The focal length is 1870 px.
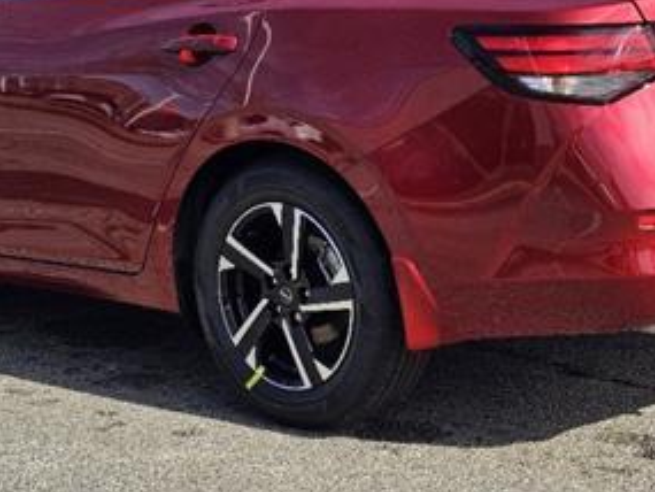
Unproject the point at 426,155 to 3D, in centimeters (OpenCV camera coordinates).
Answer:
(23, -21, 433)

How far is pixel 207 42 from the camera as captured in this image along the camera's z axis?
15.6ft

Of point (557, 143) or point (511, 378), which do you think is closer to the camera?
point (557, 143)

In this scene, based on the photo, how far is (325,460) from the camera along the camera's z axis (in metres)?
4.61

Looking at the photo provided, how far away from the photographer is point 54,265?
17.4ft

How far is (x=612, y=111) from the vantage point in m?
4.14

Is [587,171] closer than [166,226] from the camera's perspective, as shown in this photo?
Yes

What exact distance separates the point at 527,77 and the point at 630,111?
241mm

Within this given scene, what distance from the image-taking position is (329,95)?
447cm

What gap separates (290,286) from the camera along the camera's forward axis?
470cm

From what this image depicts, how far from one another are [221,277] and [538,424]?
0.90 meters

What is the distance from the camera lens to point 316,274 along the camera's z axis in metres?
4.68

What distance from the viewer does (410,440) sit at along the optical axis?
4.76 metres

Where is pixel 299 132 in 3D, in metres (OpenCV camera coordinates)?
(-0.07, -0.28, 4.52)

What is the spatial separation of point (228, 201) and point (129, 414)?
2.29 feet

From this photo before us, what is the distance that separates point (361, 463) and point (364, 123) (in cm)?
83

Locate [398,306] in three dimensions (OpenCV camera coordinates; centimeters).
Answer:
(17, 15, 453)

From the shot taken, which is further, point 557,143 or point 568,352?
point 568,352

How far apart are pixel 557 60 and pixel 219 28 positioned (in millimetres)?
992

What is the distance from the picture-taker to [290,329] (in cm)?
474

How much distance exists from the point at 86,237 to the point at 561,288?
149cm
